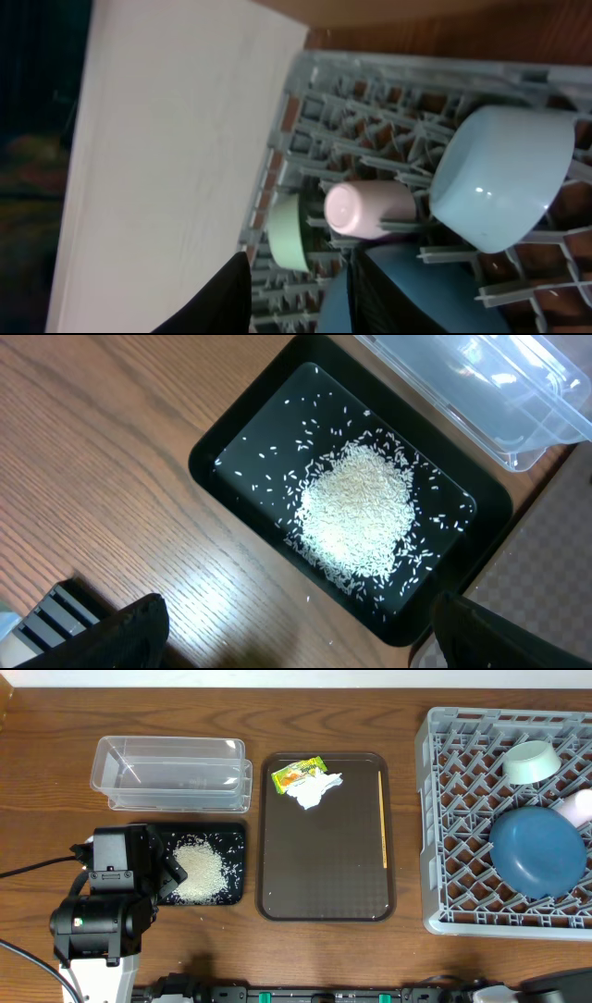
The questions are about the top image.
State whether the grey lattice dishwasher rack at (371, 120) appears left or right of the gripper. right
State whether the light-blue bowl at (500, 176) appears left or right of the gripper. right
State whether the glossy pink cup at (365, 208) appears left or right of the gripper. right
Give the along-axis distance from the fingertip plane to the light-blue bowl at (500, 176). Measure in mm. 116 mm
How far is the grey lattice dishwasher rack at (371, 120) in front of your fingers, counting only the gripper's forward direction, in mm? 351 mm
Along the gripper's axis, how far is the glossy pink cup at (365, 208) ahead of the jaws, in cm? 19.4 cm
